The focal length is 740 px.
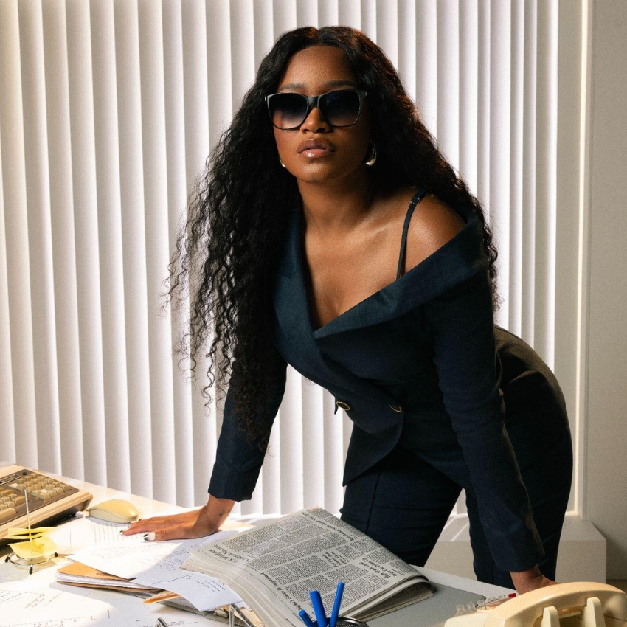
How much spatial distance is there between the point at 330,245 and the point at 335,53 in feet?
1.09

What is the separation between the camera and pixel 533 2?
2.75m

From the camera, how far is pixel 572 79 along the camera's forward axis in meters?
2.78

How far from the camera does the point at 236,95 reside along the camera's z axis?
8.74ft

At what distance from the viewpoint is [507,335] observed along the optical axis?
5.09ft

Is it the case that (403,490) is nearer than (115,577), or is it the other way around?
(115,577)

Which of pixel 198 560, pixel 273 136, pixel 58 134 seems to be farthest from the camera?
pixel 58 134

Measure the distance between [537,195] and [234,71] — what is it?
122cm

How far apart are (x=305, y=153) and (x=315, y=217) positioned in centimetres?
17

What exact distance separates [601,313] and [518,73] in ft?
3.14

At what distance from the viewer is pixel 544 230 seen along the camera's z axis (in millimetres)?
2846

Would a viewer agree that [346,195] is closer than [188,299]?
Yes

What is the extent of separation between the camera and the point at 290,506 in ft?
9.34

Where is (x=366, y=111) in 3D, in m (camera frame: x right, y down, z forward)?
(0.09, -0.35, 1.29)

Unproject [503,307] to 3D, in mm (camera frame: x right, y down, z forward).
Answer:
(731, -24, 2867)

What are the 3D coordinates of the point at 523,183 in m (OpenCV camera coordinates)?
(0.79, -0.49, 2.80)

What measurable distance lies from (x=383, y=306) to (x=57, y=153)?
5.95 feet

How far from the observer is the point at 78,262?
2.67 meters

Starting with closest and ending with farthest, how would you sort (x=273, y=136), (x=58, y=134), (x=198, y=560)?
(x=198, y=560) → (x=273, y=136) → (x=58, y=134)

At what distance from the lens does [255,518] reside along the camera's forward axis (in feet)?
9.23

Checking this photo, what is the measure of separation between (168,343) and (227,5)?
4.01 feet

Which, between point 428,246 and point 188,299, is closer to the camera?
point 428,246

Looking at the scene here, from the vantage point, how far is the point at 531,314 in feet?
9.44
